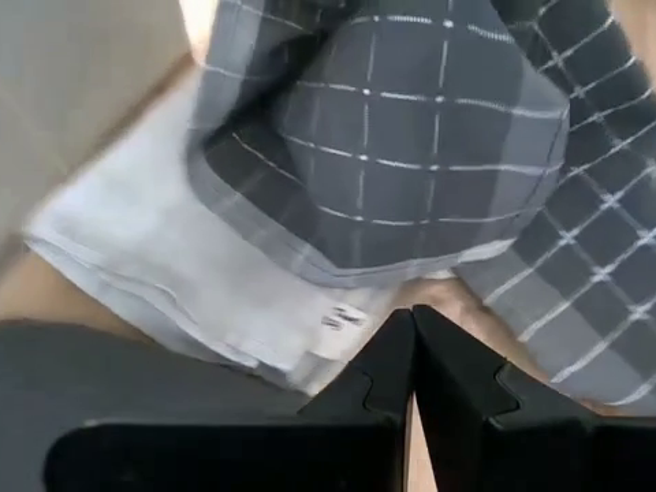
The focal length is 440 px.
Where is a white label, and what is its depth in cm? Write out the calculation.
Location: (343, 321)
Edge pixels: (333, 360), (349, 305)
Size in the image = sqrt((349 - 333)^2 + (360 - 305)^2) = 57 px
Real size ≈ 3.2 cm
Distance = focal length * real size / size in the image = 440 * 3.2 / 57 = 24.7 cm
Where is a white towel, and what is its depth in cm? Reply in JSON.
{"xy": [125, 231], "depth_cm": 25.4}
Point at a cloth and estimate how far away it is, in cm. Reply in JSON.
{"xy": [429, 135], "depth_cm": 20.3}
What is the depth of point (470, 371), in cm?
7.1
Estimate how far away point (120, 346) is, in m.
0.220
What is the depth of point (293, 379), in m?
0.224
